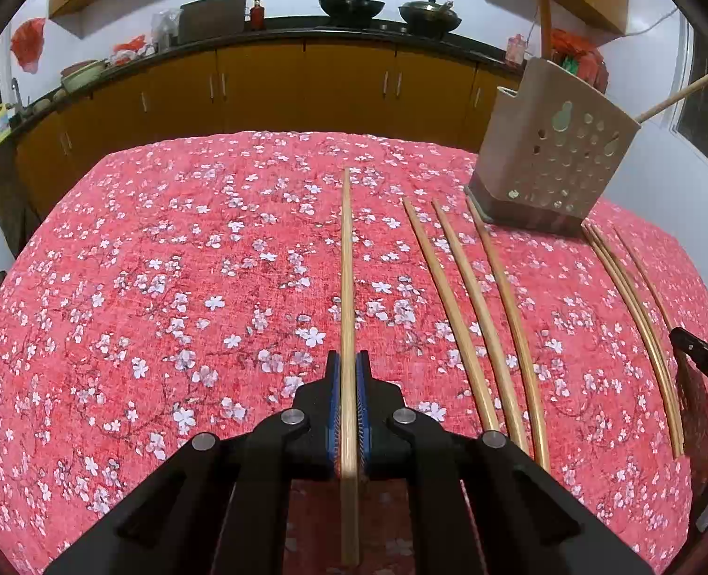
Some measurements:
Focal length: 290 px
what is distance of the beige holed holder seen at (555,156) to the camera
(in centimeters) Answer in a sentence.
I'd say 16.6 centimetres.
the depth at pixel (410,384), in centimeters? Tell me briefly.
12.8 centimetres.
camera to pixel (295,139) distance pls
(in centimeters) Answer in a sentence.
I'd estimate 28.2 centimetres.
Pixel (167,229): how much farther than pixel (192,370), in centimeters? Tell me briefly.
Estimated 5.9 centimetres.
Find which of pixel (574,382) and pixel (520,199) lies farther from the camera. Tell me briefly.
Pixel (520,199), by depth.
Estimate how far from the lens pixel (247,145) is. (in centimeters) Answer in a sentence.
I'd say 26.9 centimetres.
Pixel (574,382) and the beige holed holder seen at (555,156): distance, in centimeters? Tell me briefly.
Straight line: 16.4 centimetres.
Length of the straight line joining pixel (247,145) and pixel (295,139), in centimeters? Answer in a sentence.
The distance is about 5.4 centimetres.
